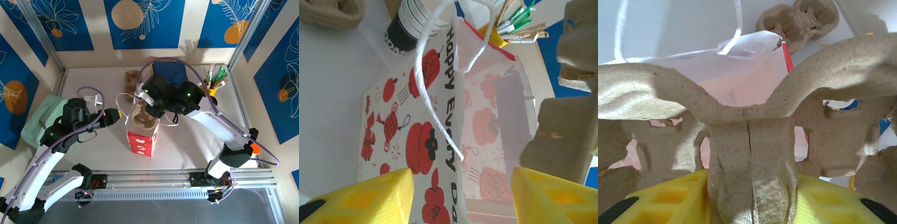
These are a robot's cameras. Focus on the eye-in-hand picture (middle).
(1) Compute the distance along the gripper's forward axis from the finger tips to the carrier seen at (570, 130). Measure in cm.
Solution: 4.2 centimeters
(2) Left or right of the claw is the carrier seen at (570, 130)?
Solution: right
